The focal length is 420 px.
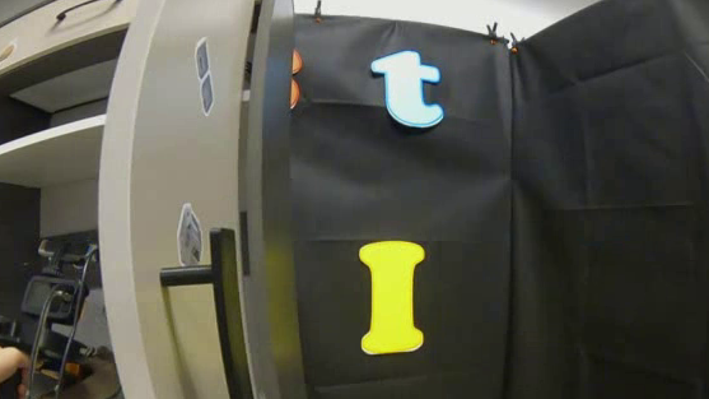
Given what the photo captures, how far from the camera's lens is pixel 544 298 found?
0.97 metres

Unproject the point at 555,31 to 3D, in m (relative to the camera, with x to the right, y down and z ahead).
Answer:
(0.550, -0.609, 1.021)

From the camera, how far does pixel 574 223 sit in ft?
2.95

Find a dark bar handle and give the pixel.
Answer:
[231,342]

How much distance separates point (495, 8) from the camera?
133.4cm

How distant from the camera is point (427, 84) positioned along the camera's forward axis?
3.854 feet

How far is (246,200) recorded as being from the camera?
394 millimetres

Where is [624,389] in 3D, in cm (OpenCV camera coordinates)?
(58.6, 43.2, 64.6)

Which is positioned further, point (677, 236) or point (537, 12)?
point (537, 12)

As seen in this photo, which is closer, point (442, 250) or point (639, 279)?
point (639, 279)

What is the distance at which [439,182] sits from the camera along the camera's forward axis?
1118 millimetres

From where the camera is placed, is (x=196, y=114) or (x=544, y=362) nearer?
(x=196, y=114)

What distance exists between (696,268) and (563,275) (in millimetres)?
391

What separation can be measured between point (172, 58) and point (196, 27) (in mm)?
53

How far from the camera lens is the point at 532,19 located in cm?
134.7

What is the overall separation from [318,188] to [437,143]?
14.32 inches

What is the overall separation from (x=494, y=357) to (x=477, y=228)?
1.423ft

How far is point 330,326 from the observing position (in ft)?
3.23
